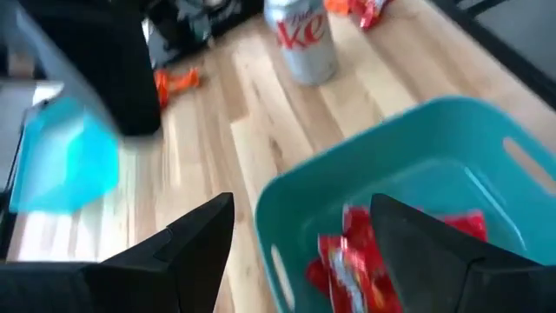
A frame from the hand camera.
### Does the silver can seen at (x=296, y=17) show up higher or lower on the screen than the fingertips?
The silver can seen at (x=296, y=17) is higher in the image.

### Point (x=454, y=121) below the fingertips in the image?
No.

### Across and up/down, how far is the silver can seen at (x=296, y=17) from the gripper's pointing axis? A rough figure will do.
It's 1 cm right and 9 cm up.

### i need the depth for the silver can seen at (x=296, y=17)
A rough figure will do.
I'd say 29 cm.

